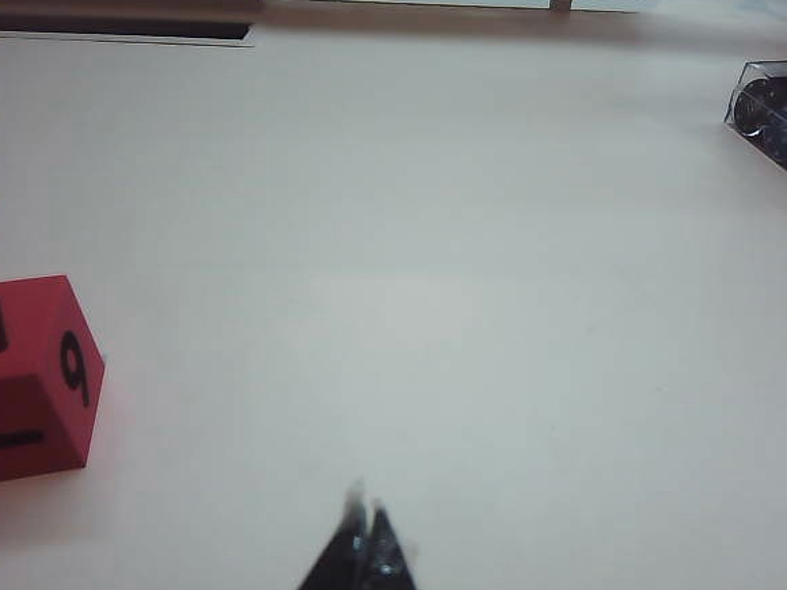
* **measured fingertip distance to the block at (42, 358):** 16 cm
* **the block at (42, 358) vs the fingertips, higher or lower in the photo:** higher
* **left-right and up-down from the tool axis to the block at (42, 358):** 12 cm left, 4 cm down
